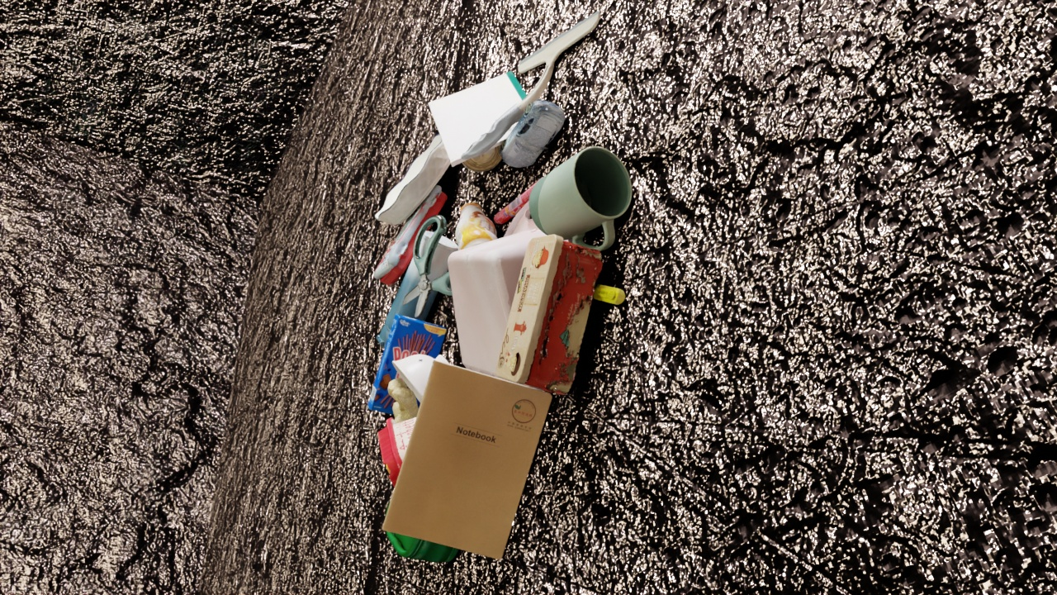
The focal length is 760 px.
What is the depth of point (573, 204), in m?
0.843
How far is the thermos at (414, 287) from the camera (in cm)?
129.4
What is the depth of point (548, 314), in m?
0.818
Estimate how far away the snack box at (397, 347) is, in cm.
122.2
